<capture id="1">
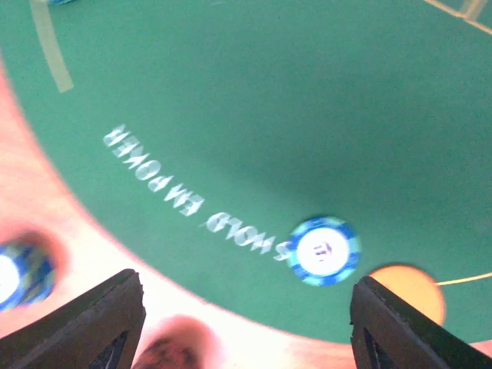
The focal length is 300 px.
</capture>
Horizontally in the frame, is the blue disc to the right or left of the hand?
right
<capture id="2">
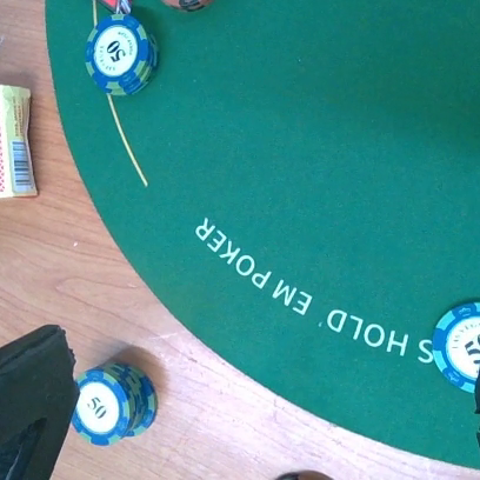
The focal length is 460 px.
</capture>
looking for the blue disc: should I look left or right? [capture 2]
right
